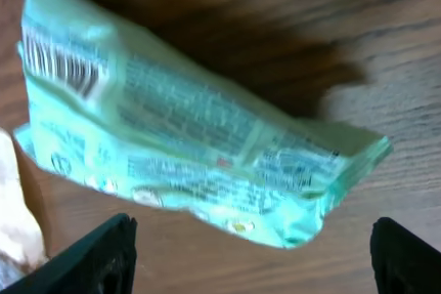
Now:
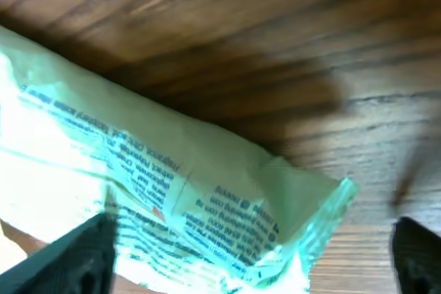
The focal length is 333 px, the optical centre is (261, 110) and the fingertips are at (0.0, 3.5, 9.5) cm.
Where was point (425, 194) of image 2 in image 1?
[410, 112]
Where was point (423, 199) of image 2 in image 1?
[409, 117]
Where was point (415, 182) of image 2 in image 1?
[403, 104]
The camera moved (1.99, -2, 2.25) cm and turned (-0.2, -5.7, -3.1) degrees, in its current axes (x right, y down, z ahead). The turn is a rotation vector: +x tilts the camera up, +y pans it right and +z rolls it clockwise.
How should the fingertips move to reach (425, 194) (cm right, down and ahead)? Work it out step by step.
Match in image 1: (410, 112)
Lens distortion: small
Corrected for the turn = (410, 112) rotated by (0.2, 5.7, 3.1) degrees = (451, 120)
Shift in y = 120 - 194 = -74 px
Pixels from centre = 120 - 110 = 10 px
Depth = (focal length × move down - pixels from centre × move ahead) / shift = (333 × (-2) - 10 × 2.25) / (-74) = (-666 - 22.5) / (-74) = -688.5 / (-74) = 9.3 cm
Right of the camera = (x - centre x) × depth / focal length = (425 - 261) × 9.3 / 333 = 4.6 cm
Down from the camera = (y - centre y) × depth / focal length = (194 - 110) × 9.3 / 333 = 2.3 cm
Offset = (right, down, depth) - fingertips = (4.6, 2.3, 9.3) - (0.0, 3.5, 9.5) = (4.6, -1.2, -0.2) cm
If I closed now, would that point be between the fingertips? maybe
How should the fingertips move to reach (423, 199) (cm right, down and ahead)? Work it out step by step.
Match in image 1: (409, 117)
Lens distortion: small
Corrected for the turn = (409, 117) rotated by (0.2, 5.7, 3.1) degrees = (450, 125)
Shift in y = 125 - 199 = -74 px
Pixels from centre = 125 - 110 = 15 px
Depth = (focal length × move down - pixels from centre × move ahead) / shift = (333 × (-2) - 15 × 2.25) / (-74) = (-666 - 33.75) / (-74) = -699.75 / (-74) = 9.5 cm
Right of the camera = (x - centre x) × depth / focal length = (423 - 261) × 9.5 / 333 = 4.6 cm
Down from the camera = (y - centre y) × depth / focal length = (199 - 110) × 9.5 / 333 = 2.5 cm
Offset = (right, down, depth) - fingertips = (4.6, 2.5, 9.5) - (0.0, 3.5, 9.5) = (4.6, -1.0, 0.0) cm
If I closed now, would that point be between the fingertips? maybe
